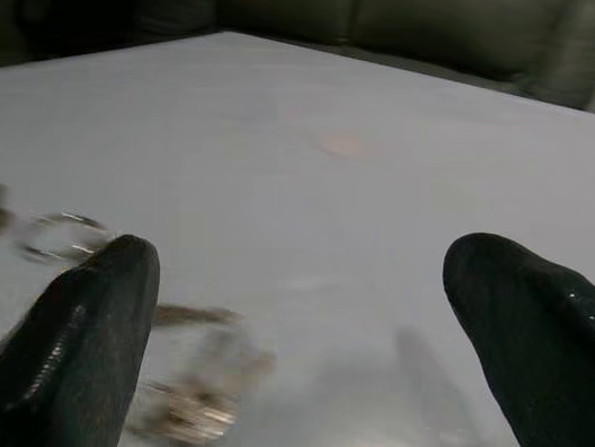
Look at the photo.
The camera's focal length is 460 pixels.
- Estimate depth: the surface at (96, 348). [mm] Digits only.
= 65
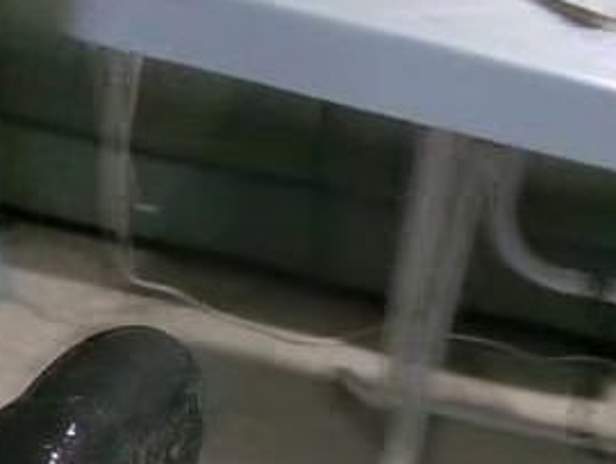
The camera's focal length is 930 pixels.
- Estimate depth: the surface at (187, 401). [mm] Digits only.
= 96
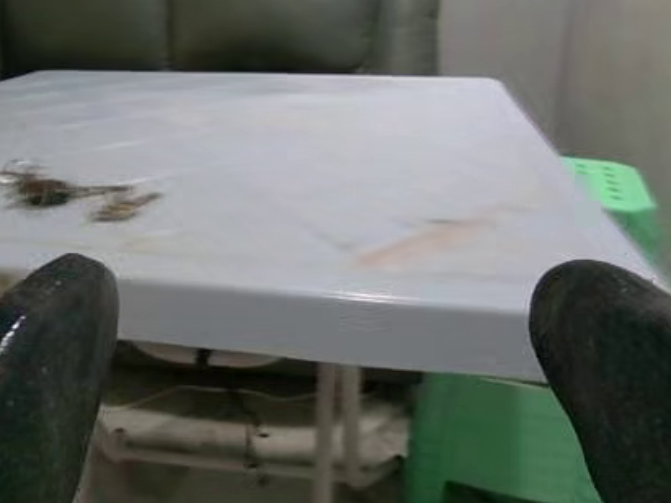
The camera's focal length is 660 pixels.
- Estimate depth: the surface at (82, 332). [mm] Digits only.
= 83
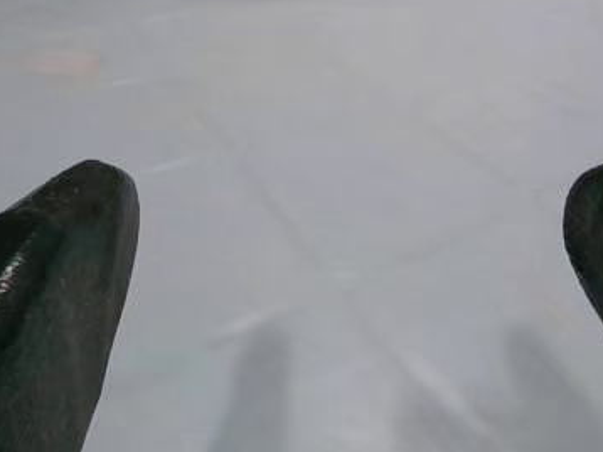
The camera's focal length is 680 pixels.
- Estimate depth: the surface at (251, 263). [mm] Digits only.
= 254
